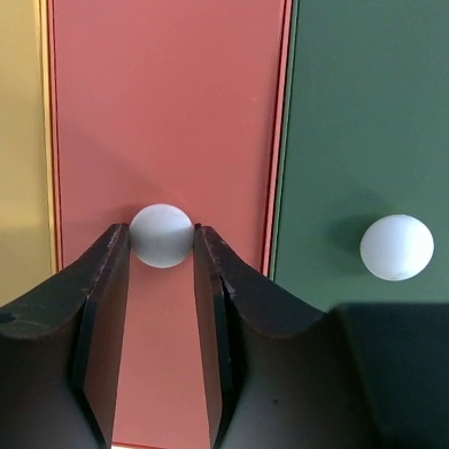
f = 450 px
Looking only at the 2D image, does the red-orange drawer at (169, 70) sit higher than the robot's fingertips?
yes
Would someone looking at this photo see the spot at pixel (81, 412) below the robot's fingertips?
yes
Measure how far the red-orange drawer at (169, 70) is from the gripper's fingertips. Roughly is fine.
2 in
